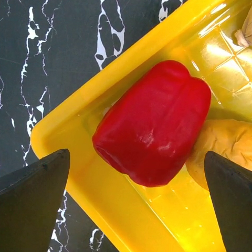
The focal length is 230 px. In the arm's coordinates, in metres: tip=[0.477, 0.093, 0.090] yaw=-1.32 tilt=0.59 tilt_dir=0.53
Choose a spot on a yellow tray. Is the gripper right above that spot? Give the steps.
Yellow tray: pixel (79, 110)
Where the gripper would land: (136, 155)
Error right in the picture ≈ -0.042 m
Error up in the picture ≈ 0.026 m
Picture right, in the arm's axes = (cos(yaw), sin(yaw)) = (cos(-1.32), sin(-1.32)) = (0.248, -0.969)
Picture up, in the arm's axes = (-sin(yaw), cos(yaw)) = (0.969, 0.248)
Move = error right * picture right + error up * picture up = -0.042 * (0.248, -0.969) + 0.026 * (0.969, 0.248) = (0.015, 0.047) m
Target = tip + move = (0.477, 0.093) + (0.015, 0.047) = (0.492, 0.140) m
Length of the move = sqrt(0.015^2 + 0.047^2) = 0.049 m
Lined up (within 0.02 m)? 0.049 >= 0.02, so no
